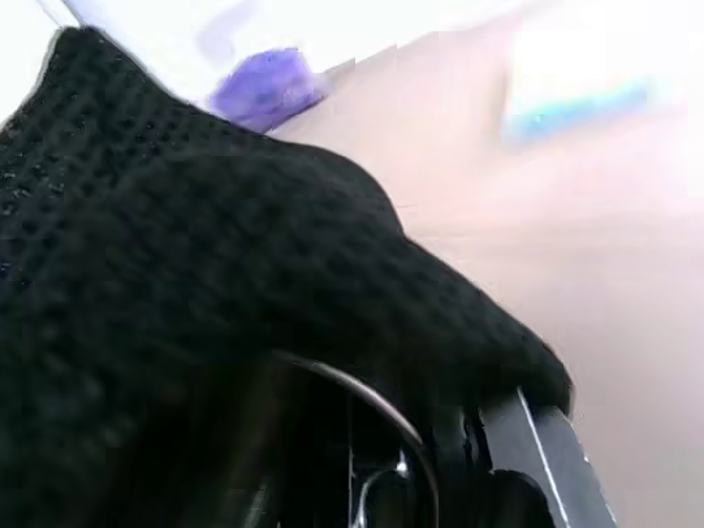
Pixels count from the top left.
- Which has more distance from the camera: the spot at (297, 98) or the spot at (453, 384)?
A: the spot at (297, 98)
B: the spot at (453, 384)
- A
- How far into the scene is the spot at (3, 294), counting from the camera?
A: 120 mm
B: 64 mm
- B
- Guess how far the spot at (561, 431) is from the lens.
A: 294 mm
B: 30 mm
C: 64 mm
D: 137 mm
- C
- Compute the depth of the spot at (545, 366) in camera coordinates.
A: 68 mm
B: 216 mm
C: 121 mm
- A
- depth of the spot at (587, 526)
A: 25 mm
B: 54 mm
- B
- how far away is the spot at (48, 160) from the camera in this shot
A: 42 mm
B: 71 mm
- B
